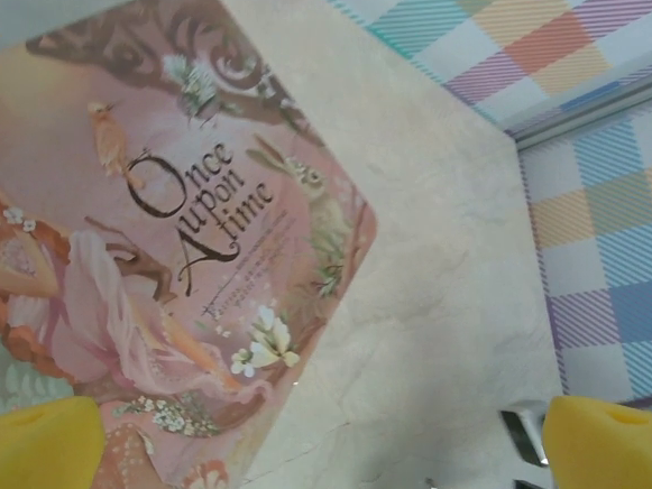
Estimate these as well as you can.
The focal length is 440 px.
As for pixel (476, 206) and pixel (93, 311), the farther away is pixel (476, 206).
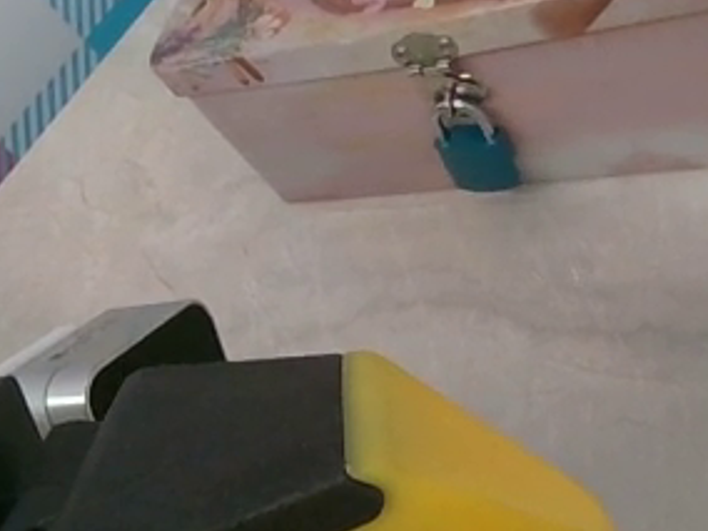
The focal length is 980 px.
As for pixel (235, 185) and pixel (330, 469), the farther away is pixel (235, 185).
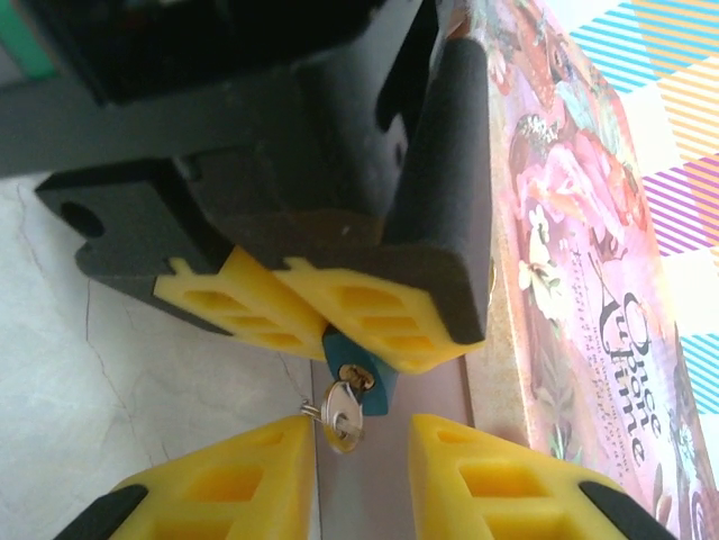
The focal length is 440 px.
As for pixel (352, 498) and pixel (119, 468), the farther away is pixel (352, 498).
